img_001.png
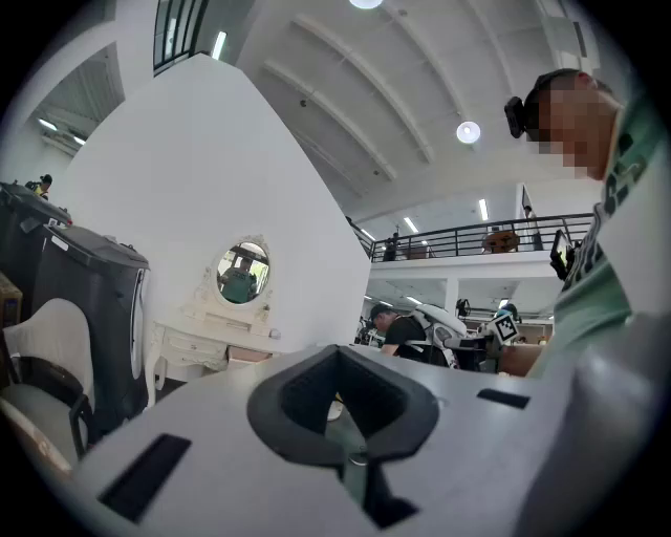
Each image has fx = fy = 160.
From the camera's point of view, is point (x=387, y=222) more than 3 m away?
Yes
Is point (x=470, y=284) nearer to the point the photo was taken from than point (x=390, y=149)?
Yes
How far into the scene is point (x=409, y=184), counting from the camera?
4.86 m, roughly.
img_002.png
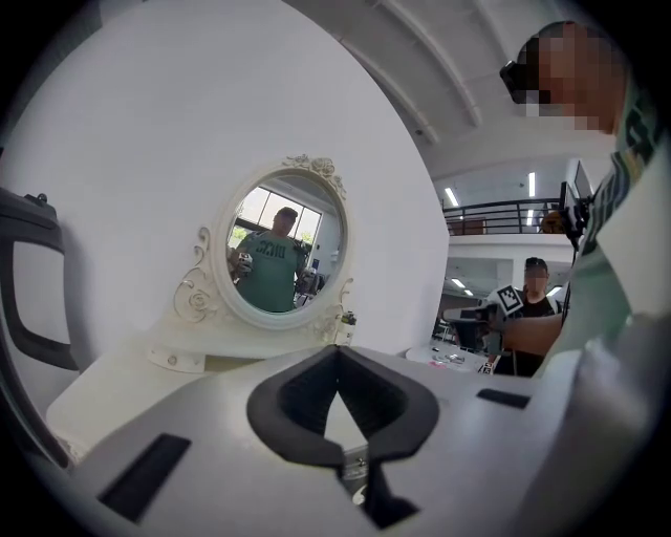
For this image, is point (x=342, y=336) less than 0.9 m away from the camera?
Yes
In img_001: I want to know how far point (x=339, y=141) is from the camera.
About 4.51 m.
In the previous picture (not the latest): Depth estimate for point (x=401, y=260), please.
It's 4.03 m away.
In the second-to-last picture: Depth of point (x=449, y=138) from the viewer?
3.40 m from the camera.
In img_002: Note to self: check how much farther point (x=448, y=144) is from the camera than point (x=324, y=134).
It's 2.83 m deeper.
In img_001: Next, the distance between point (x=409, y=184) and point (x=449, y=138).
It's about 2.00 m.
